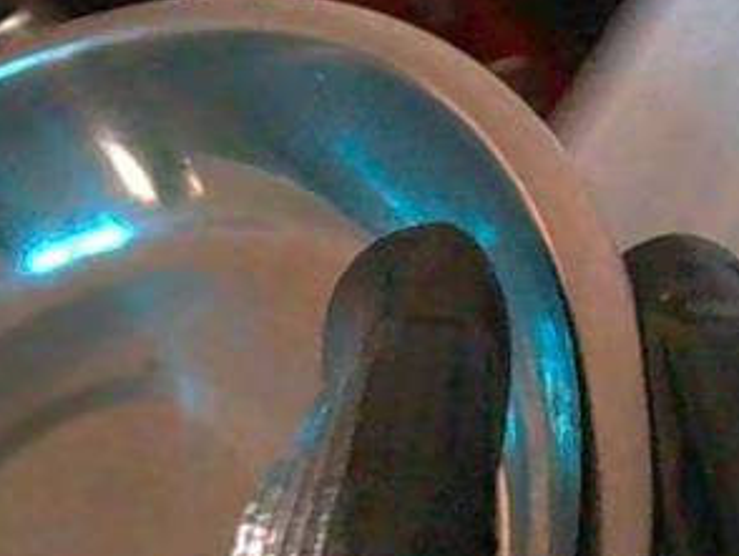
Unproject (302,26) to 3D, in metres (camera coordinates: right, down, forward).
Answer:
(-0.009, -0.033, 0.131)

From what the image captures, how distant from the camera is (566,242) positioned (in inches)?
3.64

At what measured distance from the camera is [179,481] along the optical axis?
0.497ft

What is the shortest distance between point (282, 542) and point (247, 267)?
0.097m

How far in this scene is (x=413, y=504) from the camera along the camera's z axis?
6.3 centimetres

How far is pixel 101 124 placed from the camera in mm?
161

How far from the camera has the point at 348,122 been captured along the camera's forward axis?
135mm

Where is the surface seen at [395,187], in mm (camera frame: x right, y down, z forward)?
(4, -12, 136)

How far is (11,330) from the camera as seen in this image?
0.575ft

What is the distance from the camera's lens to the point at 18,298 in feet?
0.580

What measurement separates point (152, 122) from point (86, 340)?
38 millimetres

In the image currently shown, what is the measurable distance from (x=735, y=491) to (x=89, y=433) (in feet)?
0.396

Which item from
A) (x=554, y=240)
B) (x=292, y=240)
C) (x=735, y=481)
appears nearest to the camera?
(x=735, y=481)

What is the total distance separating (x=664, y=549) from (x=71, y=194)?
125 mm

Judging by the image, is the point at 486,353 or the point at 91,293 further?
the point at 91,293

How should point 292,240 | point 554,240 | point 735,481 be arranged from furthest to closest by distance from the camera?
point 292,240 > point 554,240 > point 735,481

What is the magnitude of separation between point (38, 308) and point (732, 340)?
13.1cm

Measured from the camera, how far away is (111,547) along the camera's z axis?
0.150 meters

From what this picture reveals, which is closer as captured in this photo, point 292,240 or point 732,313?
point 732,313

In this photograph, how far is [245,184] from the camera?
0.157 m

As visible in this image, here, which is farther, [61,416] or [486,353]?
[61,416]

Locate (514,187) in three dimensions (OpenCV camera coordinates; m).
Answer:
(0.015, -0.009, 0.101)

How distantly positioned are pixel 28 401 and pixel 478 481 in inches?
4.73
